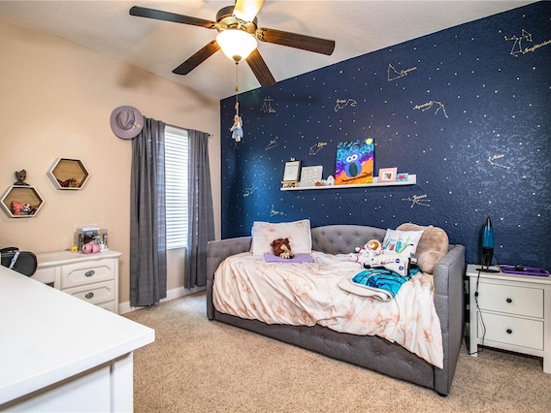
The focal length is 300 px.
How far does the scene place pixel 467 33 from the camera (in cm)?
261

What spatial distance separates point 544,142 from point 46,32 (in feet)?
13.9

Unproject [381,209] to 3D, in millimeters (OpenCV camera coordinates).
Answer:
(1069, 35, 3049)

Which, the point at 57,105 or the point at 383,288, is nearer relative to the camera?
the point at 383,288

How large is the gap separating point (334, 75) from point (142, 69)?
2.15 metres

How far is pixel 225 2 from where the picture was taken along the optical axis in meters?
2.27

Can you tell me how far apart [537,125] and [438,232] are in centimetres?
110

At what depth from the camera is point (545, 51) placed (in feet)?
7.66

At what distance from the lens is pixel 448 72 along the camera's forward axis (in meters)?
2.70

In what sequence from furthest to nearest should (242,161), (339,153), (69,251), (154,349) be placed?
(242,161), (339,153), (69,251), (154,349)

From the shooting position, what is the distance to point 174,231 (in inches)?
144

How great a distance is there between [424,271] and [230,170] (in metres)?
2.84

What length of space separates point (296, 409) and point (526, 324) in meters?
1.67

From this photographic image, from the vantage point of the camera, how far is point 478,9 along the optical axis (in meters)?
2.42

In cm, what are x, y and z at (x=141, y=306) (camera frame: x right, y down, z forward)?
(-147, 110, 324)

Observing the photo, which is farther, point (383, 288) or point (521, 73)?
point (521, 73)

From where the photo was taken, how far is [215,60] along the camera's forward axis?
3166 millimetres

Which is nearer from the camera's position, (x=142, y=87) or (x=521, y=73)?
(x=521, y=73)

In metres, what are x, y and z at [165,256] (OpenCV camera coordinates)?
(-1.27, 0.58, 3.44)

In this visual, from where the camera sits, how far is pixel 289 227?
3.33 meters

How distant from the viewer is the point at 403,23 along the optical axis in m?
2.59

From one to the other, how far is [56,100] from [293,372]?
302cm

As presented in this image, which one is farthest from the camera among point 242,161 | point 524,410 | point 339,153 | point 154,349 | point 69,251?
point 242,161
